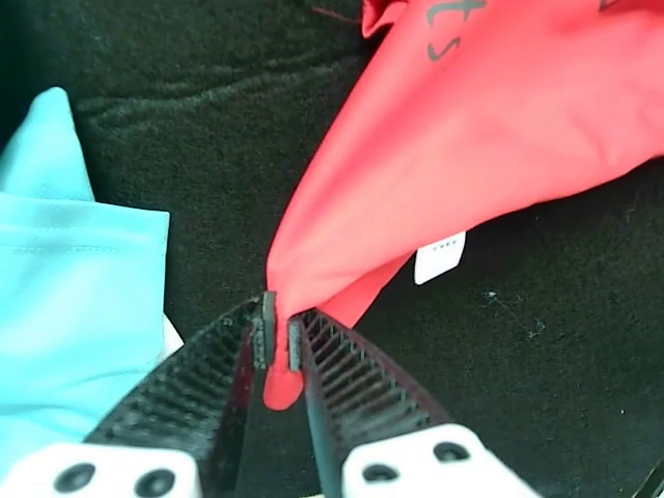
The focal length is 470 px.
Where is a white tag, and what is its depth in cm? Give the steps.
Pixel: (441, 256)
Edges: (414, 270), (464, 244)
Size in pixels = √((464 − 414)² + (270 − 244)²) = 56 px
True size ≈ 2.3 cm
Distance = focal length × true size / size in pixels = 470 × 2.3 / 56 = 19.3 cm
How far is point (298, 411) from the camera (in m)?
0.214
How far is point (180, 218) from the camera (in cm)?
18.6
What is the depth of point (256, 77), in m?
0.171
